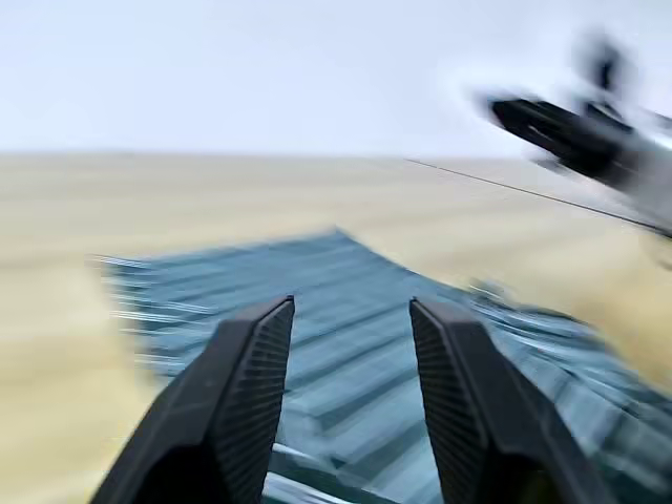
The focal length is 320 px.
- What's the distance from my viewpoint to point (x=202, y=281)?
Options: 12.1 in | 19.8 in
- 12.1 in
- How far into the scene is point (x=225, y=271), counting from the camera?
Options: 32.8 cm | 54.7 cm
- 32.8 cm
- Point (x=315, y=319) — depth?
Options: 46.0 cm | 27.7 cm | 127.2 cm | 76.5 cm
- 27.7 cm
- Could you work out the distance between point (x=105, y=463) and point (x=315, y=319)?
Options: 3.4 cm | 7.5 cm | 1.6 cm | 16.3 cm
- 16.3 cm
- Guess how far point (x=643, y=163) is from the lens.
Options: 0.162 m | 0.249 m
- 0.249 m
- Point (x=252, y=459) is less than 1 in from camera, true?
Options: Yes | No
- No
